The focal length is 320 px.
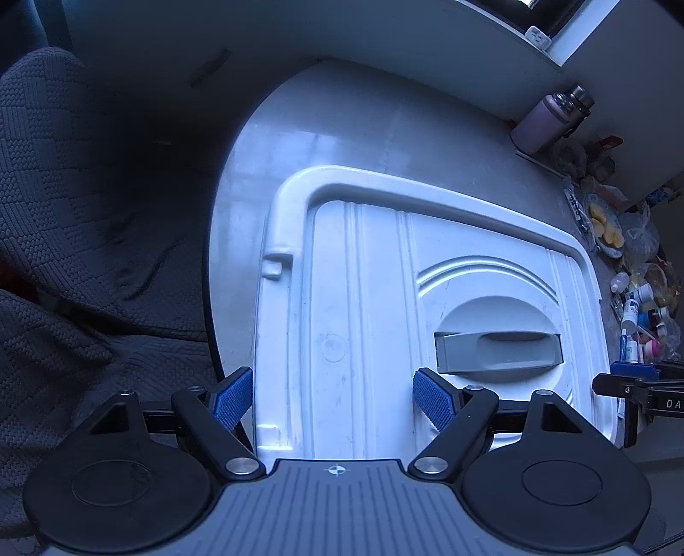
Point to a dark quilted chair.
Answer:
(64, 213)

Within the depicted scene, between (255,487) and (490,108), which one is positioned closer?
(255,487)

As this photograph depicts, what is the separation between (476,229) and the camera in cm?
22.8

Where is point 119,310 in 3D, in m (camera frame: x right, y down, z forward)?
(-0.436, 0.033, 0.526)

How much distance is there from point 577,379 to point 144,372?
678 millimetres

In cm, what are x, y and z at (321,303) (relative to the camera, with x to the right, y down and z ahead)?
(-1.0, 0.5, 17.3)

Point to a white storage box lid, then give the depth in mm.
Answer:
[376, 273], 189 mm

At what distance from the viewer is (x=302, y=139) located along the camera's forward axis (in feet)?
1.478

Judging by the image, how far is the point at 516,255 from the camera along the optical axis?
0.233m

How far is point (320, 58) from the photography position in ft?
1.850

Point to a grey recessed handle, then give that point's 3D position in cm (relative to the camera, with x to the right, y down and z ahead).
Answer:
(498, 350), at (10.8, 3.8, 19.5)

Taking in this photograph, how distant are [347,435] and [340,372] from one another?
33 millimetres

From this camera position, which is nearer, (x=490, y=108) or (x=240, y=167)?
(x=240, y=167)

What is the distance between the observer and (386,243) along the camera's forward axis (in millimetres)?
198

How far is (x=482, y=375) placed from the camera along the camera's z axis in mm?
187

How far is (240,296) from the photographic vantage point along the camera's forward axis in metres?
0.342

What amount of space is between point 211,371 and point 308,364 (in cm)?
49.0

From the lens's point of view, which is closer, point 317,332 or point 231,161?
point 317,332

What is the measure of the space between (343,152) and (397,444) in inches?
16.95

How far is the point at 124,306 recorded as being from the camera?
1.770 ft
